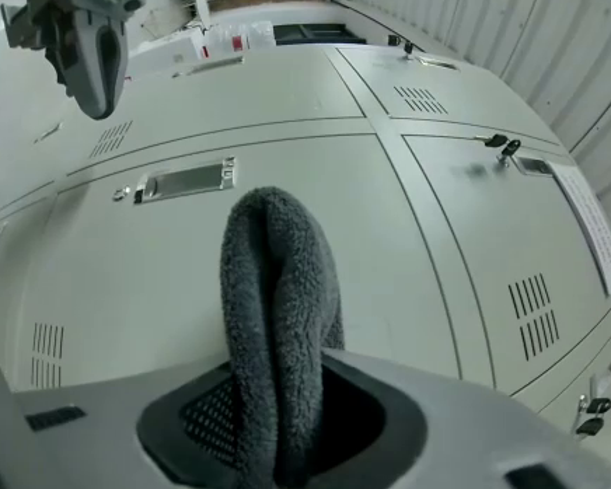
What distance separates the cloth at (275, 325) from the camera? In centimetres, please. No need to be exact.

7 cm

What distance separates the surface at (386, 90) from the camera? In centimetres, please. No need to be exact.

25 cm

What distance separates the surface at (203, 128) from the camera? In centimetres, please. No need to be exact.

21 cm

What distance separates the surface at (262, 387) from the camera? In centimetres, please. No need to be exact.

6 cm

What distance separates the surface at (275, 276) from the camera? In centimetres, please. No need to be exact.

8 cm

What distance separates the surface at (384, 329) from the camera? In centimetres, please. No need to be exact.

13 cm

